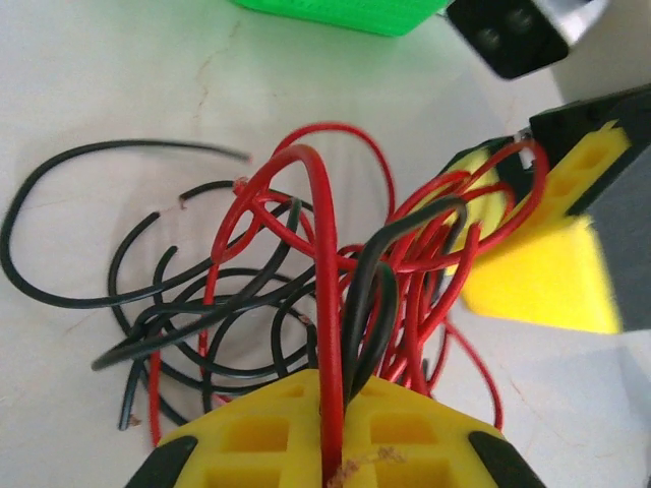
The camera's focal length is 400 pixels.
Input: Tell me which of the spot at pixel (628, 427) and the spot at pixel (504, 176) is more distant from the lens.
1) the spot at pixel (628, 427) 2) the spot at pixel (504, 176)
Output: 1
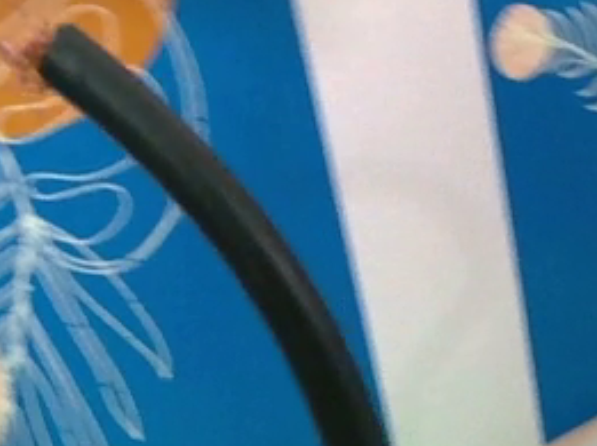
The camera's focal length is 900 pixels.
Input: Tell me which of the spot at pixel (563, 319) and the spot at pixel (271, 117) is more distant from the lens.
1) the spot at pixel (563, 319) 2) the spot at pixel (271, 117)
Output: 1
